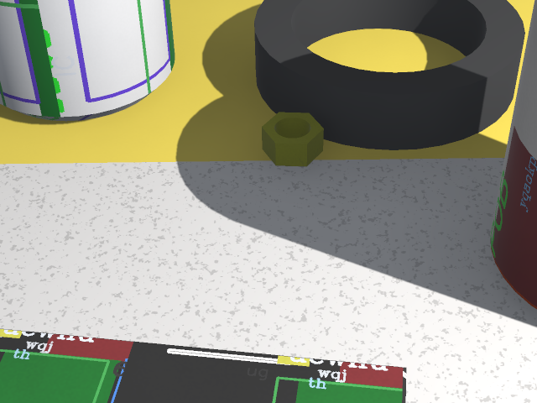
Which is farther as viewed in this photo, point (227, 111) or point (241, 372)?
point (227, 111)

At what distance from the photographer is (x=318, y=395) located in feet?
0.600

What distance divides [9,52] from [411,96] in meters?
0.144

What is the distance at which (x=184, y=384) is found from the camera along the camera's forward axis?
0.609ft

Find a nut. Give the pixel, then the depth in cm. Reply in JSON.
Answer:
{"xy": [292, 148], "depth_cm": 31.2}

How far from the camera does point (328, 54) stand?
0.377 m

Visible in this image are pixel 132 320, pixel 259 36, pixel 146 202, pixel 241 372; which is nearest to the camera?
pixel 241 372

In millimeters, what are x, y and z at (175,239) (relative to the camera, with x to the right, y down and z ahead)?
(-30, 12, 289)

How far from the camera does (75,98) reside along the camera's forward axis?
32.9cm

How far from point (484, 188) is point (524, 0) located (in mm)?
145

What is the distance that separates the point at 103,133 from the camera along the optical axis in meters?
0.335

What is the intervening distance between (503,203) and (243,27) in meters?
0.176

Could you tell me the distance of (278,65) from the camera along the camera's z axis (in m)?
0.328

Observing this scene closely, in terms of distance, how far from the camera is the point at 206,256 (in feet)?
0.926

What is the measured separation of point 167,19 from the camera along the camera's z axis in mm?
345

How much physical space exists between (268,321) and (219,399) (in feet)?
0.258

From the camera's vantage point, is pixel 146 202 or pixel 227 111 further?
pixel 227 111

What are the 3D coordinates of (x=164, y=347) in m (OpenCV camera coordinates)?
(-0.023, 0.032, 0.194)
